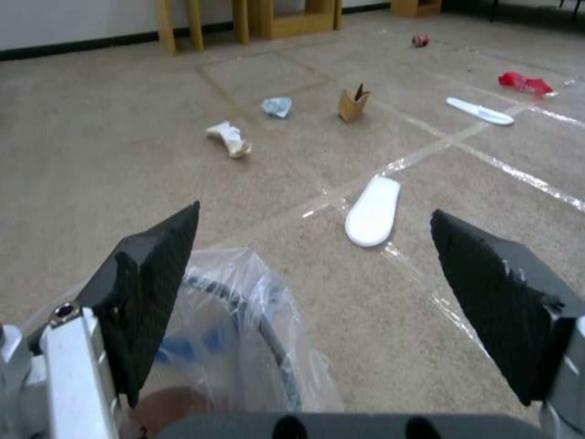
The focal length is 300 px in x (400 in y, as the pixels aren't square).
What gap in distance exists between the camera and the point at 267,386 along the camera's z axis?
0.217m

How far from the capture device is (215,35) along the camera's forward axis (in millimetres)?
2333

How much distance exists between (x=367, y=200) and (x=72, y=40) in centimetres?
217.0

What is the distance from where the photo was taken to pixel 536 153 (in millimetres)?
1012

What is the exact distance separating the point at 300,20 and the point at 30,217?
2039 millimetres

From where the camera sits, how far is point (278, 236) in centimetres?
73.0

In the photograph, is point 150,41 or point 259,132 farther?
point 150,41

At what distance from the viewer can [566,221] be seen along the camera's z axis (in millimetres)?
764

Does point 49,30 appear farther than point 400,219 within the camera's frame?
Yes

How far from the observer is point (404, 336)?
0.542 m

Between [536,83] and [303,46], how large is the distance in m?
1.334

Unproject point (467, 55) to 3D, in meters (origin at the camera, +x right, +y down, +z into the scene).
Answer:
(1.115, -0.786, 1.898)

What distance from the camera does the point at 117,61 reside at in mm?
1828

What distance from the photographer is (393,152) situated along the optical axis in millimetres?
1015

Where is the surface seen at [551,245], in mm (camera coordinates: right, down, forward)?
(617, 48, 705)

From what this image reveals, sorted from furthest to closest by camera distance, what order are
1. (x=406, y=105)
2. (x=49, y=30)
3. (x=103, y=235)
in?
(x=49, y=30), (x=406, y=105), (x=103, y=235)

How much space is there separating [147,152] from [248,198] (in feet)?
1.452

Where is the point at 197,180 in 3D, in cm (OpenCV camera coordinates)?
(-29.3, -8.7, 90.4)

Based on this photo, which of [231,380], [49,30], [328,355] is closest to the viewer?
[231,380]

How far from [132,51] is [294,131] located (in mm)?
1517

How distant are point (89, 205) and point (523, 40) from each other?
9.284 feet

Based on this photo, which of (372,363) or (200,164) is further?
(200,164)

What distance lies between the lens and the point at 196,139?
3.579ft
